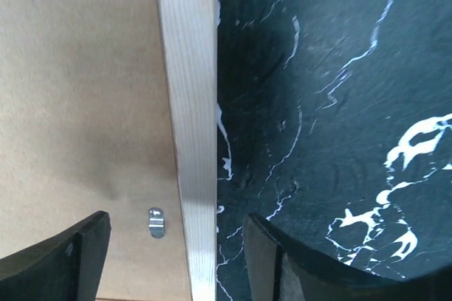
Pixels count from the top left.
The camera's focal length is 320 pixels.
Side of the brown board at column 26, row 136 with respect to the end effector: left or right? left
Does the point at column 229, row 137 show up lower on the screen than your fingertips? no
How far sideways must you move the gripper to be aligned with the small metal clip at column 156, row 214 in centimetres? left: 1.0
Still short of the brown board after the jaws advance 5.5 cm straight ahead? no
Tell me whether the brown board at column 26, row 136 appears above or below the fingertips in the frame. above
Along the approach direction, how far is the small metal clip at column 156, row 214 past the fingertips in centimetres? 1.1
